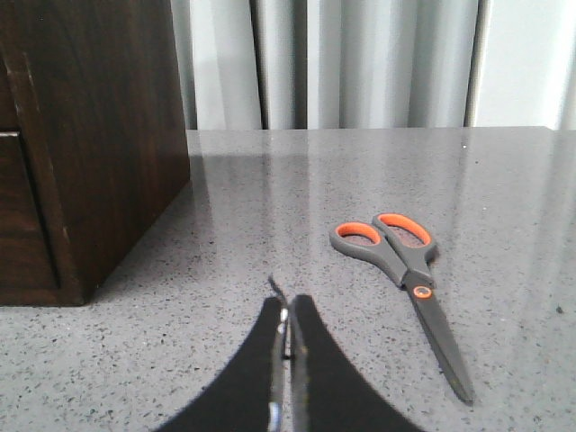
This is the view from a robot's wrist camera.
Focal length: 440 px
What's the camera's distance to the spot at <355, 172>? Use a full sentence.
The photo places the spot at <355, 172> at a depth of 0.526 m.
Are the camera and the spot at <290, 342> separated by more than 0.2 m?
nope
Which is the more distant of the spot at <362, 134> and the spot at <177, 149>? Use a full sentence.
Depth comparison of the spot at <362, 134> and the spot at <177, 149>: the farther is the spot at <362, 134>.
How far does the camera sit from the spot at <301, 157>? Use a full sentence.
By my estimate, the spot at <301, 157> is 0.586 m from the camera.
